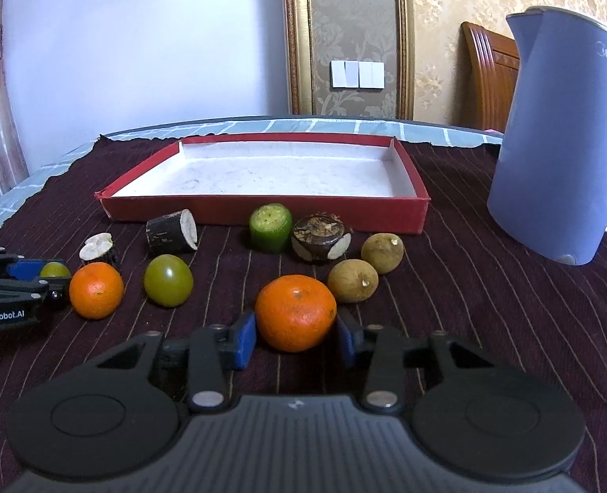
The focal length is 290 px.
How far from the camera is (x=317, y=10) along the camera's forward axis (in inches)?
27.33

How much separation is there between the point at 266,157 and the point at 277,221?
0.211 m

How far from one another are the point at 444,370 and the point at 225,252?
0.636 feet

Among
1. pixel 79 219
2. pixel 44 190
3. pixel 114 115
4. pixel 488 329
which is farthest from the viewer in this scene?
pixel 114 115

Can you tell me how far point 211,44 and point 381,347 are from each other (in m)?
1.064

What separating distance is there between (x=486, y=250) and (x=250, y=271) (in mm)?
193

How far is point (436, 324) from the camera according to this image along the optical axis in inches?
6.39

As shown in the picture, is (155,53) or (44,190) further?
(155,53)

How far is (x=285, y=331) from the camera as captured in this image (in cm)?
12.8

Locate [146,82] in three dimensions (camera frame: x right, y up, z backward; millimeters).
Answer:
(-565, 593, -843)

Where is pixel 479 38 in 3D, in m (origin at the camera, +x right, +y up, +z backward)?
(0.639, 0.736, -0.721)

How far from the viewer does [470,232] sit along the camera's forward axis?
23.7 cm

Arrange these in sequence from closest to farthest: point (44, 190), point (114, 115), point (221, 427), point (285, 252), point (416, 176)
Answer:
point (221, 427)
point (285, 252)
point (416, 176)
point (44, 190)
point (114, 115)

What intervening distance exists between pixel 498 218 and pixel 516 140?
0.082 metres

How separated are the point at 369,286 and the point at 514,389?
12.4cm

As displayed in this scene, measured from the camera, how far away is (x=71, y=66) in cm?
72.8

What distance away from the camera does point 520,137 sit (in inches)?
8.11

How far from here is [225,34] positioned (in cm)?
78.3

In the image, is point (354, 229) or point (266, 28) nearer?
point (354, 229)

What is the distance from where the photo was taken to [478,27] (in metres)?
0.715

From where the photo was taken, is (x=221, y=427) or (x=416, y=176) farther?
(x=416, y=176)

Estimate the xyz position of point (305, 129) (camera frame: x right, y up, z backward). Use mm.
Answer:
(4, 229, -550)

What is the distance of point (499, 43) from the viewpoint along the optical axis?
0.729 m
